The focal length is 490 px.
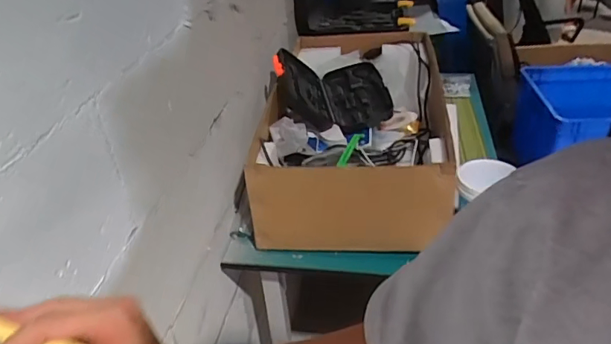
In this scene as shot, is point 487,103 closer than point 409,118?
No

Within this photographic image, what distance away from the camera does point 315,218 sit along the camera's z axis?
915 millimetres

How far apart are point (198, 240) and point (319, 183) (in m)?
0.246

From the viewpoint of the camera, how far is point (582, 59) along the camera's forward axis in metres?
1.869

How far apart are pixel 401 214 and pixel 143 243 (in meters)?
0.454

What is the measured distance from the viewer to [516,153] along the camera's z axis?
167.7 centimetres

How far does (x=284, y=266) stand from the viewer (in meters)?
0.977

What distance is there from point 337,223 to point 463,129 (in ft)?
2.563

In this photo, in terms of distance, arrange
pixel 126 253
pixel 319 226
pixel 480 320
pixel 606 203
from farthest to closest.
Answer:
1. pixel 319 226
2. pixel 126 253
3. pixel 480 320
4. pixel 606 203

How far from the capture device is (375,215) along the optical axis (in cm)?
90.6

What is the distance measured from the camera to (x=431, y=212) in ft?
2.949

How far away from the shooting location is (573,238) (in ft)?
0.765

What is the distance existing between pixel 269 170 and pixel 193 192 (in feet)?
0.456

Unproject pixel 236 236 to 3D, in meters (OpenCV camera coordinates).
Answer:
(-0.147, 0.136, 1.050)

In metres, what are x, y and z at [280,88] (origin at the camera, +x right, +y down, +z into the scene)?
(-0.054, -0.184, 1.088)

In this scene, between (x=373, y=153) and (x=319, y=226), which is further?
(x=373, y=153)

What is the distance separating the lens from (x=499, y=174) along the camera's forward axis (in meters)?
1.003

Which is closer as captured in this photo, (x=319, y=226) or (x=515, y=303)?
(x=515, y=303)

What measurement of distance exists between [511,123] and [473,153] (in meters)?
0.175

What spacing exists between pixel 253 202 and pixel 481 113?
978 millimetres

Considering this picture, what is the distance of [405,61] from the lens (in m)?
1.291

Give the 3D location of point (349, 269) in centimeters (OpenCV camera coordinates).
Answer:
(8.5, 19.0, 95.4)

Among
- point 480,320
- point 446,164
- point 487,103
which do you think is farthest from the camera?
point 487,103
